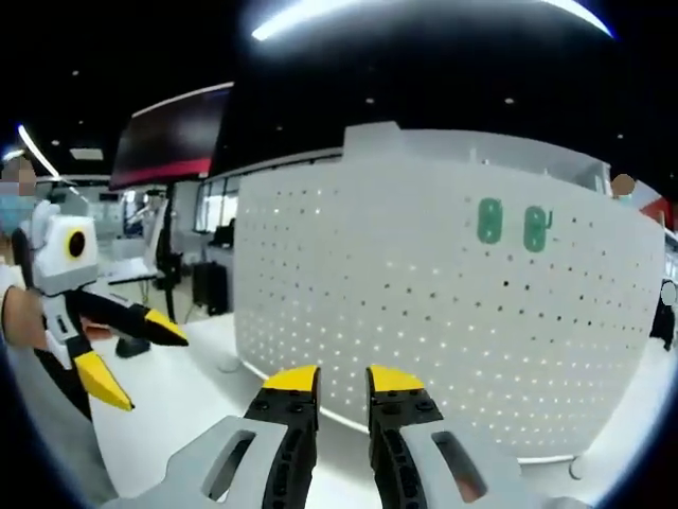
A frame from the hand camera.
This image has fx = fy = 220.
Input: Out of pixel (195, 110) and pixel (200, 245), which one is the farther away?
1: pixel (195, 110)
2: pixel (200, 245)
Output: 2
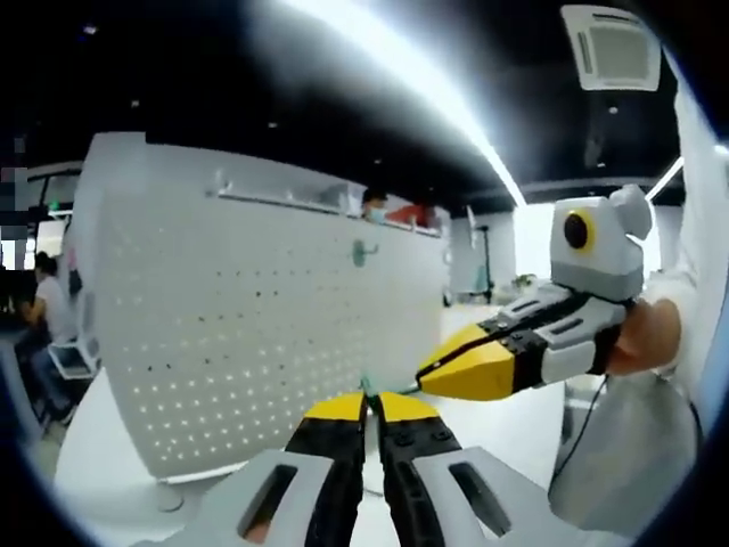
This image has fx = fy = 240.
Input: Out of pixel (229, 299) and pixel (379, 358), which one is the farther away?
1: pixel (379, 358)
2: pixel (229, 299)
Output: 1
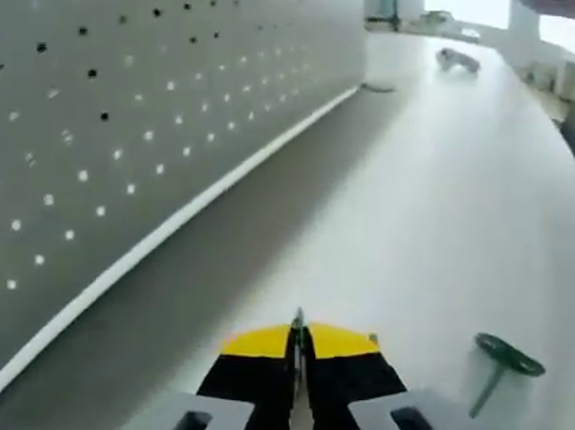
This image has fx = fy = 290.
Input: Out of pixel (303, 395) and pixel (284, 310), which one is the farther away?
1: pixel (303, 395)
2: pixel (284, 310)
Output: 2
